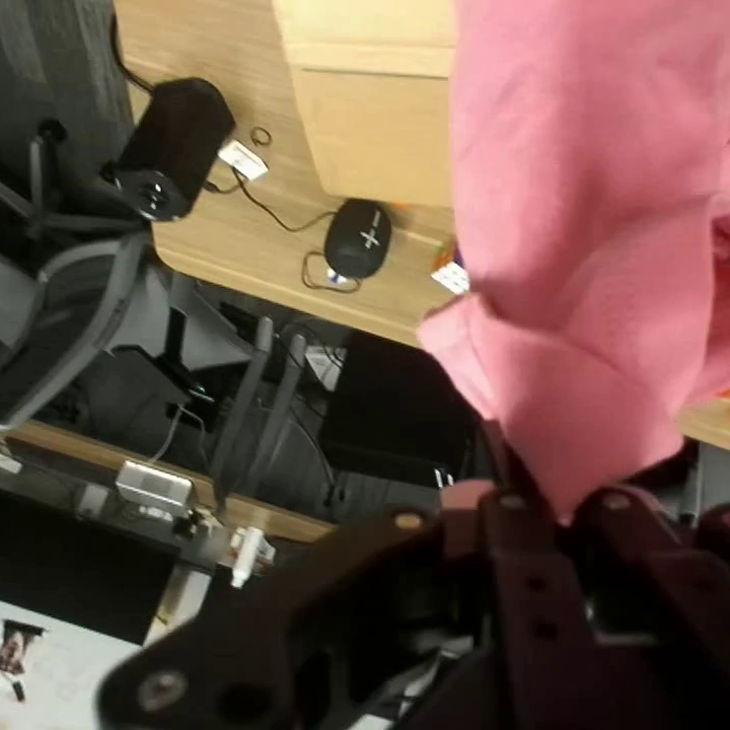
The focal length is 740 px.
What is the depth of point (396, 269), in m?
1.259
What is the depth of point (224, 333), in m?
1.989
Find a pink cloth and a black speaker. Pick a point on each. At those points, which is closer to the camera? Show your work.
Pink cloth: at (651, 280), depth ≈ 14.8 cm
Black speaker: at (187, 123), depth ≈ 97.3 cm
Depths: 14.8 < 97.3
Closer: pink cloth
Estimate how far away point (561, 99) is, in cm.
15.3
